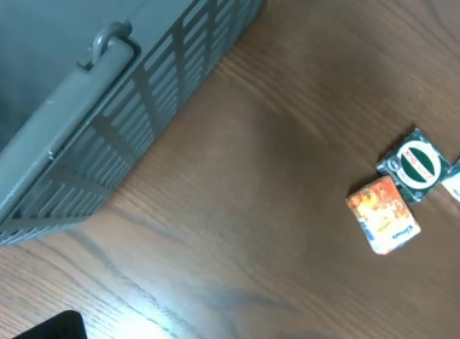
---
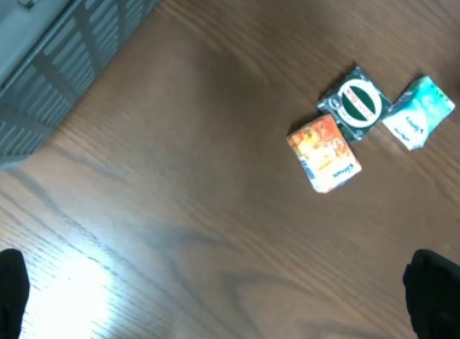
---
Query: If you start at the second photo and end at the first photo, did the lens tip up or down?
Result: Up.
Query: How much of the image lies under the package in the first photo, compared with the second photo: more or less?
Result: Less.
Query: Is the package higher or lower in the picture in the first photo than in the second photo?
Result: Lower.
